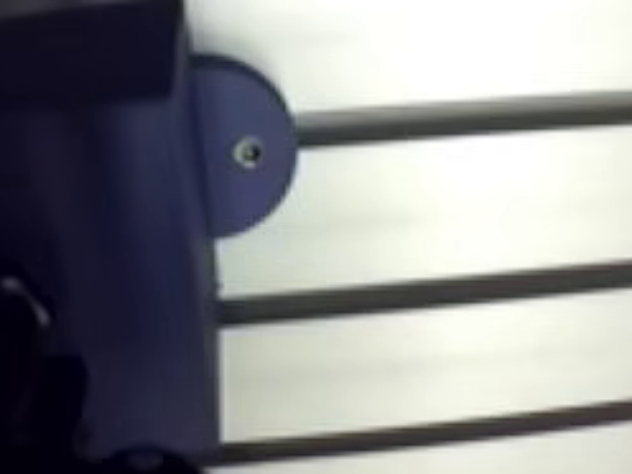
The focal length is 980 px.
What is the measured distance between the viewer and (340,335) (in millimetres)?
268

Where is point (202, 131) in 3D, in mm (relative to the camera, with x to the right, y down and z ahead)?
(-26, -24, 224)

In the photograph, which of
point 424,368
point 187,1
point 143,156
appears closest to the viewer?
point 143,156

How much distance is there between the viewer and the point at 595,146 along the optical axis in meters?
0.247

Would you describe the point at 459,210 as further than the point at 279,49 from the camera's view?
Yes

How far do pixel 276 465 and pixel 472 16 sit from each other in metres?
0.144

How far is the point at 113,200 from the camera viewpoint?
16.7cm

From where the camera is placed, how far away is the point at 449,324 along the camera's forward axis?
10.62 inches

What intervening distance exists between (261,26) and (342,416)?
11.8cm

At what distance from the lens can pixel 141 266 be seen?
0.568ft

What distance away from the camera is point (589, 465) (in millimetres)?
301

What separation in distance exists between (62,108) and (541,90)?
0.416ft

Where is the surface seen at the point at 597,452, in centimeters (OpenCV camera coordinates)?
(9.1, 6.8, 29.9)

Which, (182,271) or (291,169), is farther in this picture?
(291,169)

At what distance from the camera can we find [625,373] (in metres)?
0.284

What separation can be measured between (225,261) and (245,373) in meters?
0.037

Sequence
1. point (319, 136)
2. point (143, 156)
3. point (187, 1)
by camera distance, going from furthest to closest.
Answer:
1. point (319, 136)
2. point (187, 1)
3. point (143, 156)

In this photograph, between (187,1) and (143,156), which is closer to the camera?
(143,156)

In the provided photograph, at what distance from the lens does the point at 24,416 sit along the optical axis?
143 millimetres

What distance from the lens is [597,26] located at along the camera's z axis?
0.231 m

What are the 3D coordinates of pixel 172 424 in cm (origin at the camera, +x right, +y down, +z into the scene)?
(-2.8, 3.7, 18.9)

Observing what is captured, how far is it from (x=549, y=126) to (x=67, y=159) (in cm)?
13.2

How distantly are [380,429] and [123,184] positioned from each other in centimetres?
15.2
